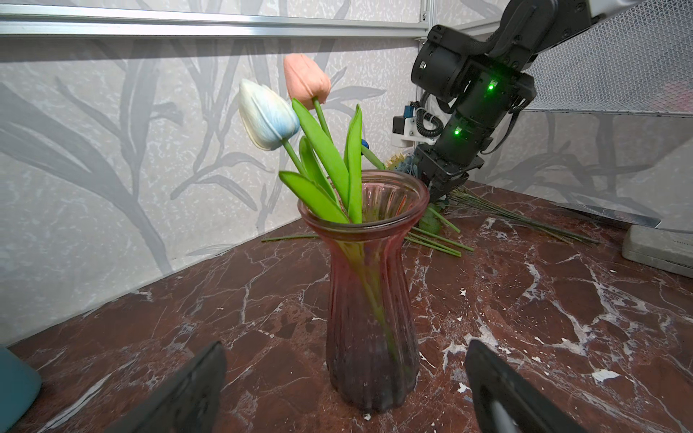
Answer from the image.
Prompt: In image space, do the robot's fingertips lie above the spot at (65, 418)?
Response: yes

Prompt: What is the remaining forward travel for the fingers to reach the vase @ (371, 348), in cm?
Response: about 8.1 cm

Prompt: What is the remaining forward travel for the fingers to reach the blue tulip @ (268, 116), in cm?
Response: about 10.5 cm

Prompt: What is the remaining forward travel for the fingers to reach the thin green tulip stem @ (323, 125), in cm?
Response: about 14.7 cm

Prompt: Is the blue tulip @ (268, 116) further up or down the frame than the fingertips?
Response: up

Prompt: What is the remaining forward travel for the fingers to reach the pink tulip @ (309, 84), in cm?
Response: about 14.4 cm

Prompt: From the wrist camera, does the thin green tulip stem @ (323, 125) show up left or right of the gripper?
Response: left

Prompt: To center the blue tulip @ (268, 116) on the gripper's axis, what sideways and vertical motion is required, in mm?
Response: 50 mm to the left; 71 mm up

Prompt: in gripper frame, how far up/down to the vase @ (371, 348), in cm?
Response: 10.8 cm down

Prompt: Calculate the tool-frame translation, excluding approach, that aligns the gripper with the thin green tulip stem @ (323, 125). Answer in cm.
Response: 1.8 cm to the left; 6.0 cm up

